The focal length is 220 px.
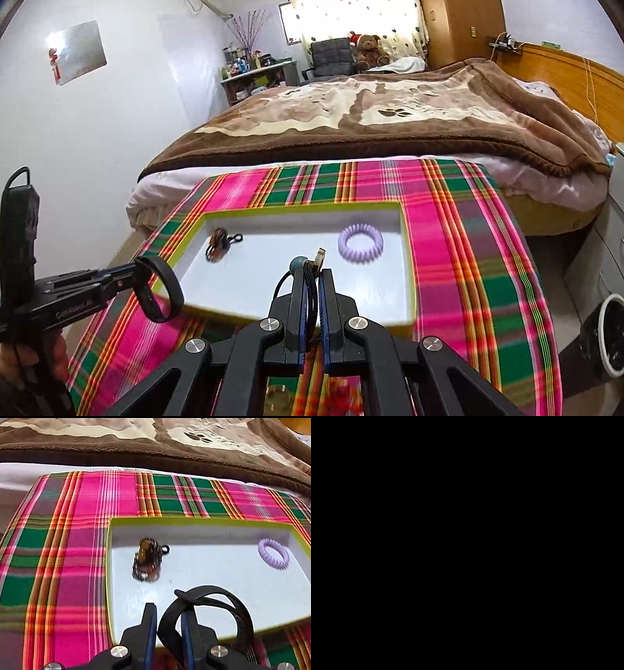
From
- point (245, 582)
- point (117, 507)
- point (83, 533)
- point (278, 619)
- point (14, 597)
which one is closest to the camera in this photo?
point (14, 597)

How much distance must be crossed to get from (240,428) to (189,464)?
3.240 ft

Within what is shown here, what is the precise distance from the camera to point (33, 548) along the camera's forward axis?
0.771ft

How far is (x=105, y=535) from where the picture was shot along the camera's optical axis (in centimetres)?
26.9

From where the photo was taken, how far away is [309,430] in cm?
123.6

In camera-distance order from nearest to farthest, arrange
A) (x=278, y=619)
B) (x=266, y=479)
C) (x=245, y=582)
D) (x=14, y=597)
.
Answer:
(x=14, y=597), (x=278, y=619), (x=245, y=582), (x=266, y=479)

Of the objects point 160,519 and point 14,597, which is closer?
point 14,597

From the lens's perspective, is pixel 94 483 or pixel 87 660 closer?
pixel 87 660

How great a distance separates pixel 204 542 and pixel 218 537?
0.92 inches

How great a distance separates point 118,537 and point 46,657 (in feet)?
0.517

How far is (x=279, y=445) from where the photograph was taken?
109.7cm

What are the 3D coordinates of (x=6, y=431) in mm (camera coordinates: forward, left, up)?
(526, 496, 375)

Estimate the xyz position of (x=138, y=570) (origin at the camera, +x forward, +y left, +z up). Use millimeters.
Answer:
(230, 19, -28)

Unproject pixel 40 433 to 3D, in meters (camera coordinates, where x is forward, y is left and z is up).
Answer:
(0.586, 0.385, 0.368)

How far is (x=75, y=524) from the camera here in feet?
0.910

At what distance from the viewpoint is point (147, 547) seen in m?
0.235

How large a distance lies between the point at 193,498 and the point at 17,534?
0.277 meters

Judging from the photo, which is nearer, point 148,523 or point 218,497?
point 148,523

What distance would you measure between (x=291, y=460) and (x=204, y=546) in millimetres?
993

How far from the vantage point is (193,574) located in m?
0.242

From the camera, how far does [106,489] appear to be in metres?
0.343

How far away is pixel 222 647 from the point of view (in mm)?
75

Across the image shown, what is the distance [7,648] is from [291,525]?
15.81 inches
